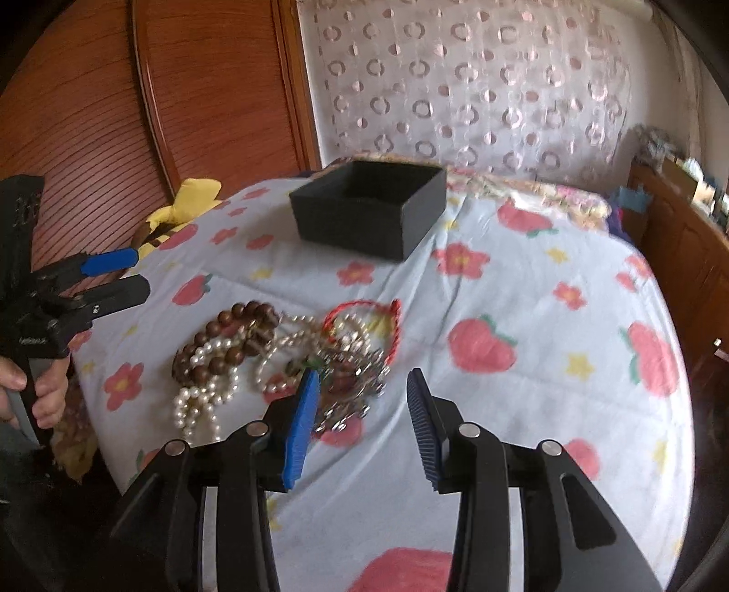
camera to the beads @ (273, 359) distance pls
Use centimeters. ~18.7 cm
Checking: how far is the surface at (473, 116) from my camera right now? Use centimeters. ~150.3 cm
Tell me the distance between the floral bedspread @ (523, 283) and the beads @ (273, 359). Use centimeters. ~21.4 cm
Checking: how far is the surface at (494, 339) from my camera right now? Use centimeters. ~18.0 cm
